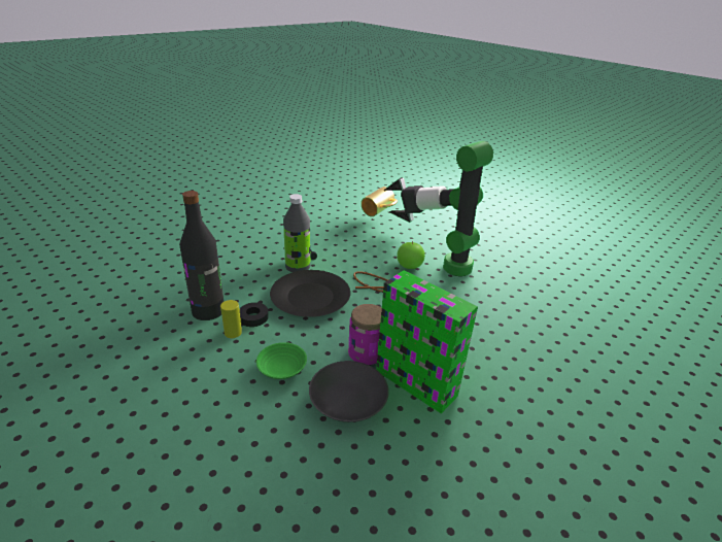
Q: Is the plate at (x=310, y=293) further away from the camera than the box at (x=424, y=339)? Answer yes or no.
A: yes
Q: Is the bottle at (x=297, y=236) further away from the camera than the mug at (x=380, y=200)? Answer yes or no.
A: no
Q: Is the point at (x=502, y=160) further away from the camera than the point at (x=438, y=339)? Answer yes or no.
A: yes
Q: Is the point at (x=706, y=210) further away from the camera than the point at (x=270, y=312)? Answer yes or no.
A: yes
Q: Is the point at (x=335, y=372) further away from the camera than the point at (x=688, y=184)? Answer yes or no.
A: no
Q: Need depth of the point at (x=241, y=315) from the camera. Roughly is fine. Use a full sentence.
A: The depth at the point at (x=241, y=315) is 1.1m.
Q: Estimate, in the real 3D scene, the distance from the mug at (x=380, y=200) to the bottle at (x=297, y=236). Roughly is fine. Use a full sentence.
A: The distance from the mug at (x=380, y=200) to the bottle at (x=297, y=236) is 0.3m.
